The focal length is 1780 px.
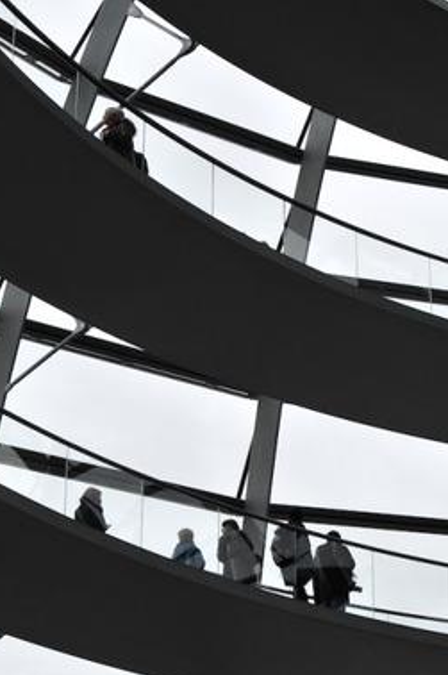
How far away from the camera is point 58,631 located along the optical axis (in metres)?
19.6

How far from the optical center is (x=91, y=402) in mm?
23451

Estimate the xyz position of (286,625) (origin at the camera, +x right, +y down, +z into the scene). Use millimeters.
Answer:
(702, 3236, 19955)

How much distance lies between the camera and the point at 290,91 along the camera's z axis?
20.7m

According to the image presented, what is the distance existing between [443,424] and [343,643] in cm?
343

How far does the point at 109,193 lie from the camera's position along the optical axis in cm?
1778

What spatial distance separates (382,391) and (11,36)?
249 inches

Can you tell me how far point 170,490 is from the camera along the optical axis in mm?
21205

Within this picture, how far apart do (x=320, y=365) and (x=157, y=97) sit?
17.9ft

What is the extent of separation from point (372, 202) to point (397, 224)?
503 mm

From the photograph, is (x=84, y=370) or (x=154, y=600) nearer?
(x=154, y=600)

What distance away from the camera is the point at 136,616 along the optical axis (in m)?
19.5

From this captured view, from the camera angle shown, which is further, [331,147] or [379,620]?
[331,147]

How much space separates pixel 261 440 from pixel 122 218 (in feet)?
21.9

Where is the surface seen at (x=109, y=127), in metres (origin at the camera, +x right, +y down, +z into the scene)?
(-1.32, -2.43, 20.60)

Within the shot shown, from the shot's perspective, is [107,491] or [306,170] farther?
[306,170]

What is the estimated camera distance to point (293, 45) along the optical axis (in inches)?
783

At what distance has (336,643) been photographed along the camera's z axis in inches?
805

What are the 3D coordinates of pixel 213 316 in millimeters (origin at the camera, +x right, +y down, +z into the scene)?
(-121, -232, 20073)

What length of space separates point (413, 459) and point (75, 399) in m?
5.58

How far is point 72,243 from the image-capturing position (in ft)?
61.1
